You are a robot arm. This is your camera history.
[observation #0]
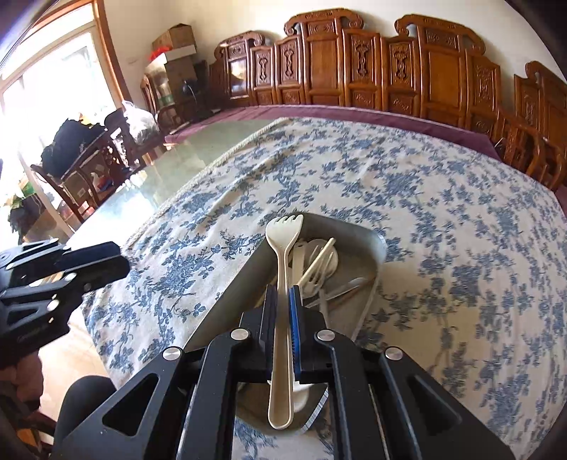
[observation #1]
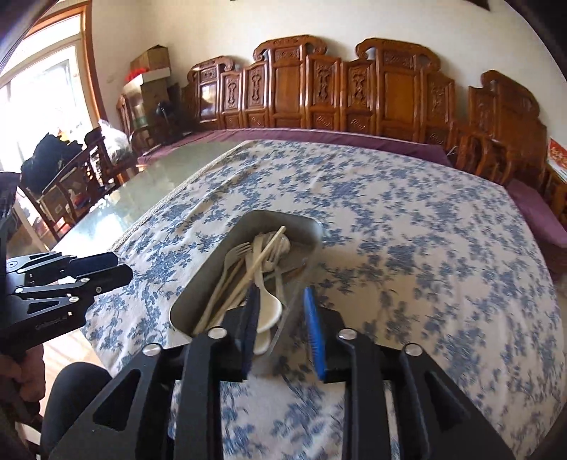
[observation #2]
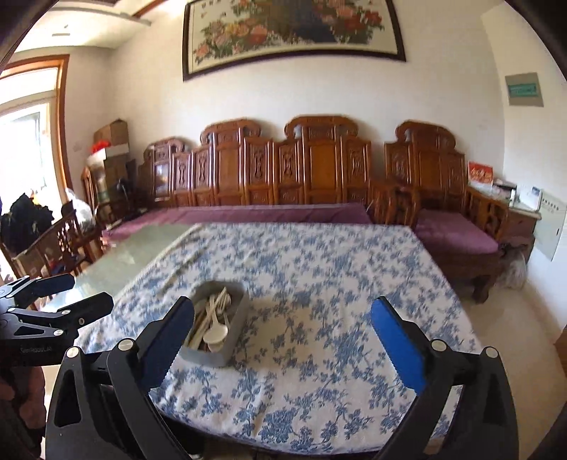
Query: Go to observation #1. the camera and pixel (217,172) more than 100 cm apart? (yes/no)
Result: No.
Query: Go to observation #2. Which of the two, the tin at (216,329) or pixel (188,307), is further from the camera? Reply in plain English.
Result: That's the tin at (216,329).
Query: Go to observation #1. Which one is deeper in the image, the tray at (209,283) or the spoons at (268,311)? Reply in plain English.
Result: It's the tray.
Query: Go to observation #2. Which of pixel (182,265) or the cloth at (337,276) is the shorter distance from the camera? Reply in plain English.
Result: The cloth at (337,276) is closer to the camera.
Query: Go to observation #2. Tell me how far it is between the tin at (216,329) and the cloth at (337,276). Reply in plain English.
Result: About 34.3 cm, straight-line.
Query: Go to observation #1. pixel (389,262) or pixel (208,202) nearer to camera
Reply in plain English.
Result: Pixel (389,262), by the look of it.
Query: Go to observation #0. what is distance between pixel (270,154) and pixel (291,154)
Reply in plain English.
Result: They're about 4.9 cm apart.
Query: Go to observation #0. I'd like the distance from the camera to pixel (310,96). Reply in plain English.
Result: Its depth is about 113.8 cm.
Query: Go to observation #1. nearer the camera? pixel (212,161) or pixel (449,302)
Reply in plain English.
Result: The closer one is pixel (449,302).
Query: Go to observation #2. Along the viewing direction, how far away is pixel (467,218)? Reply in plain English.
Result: Estimated at 110.4 cm.
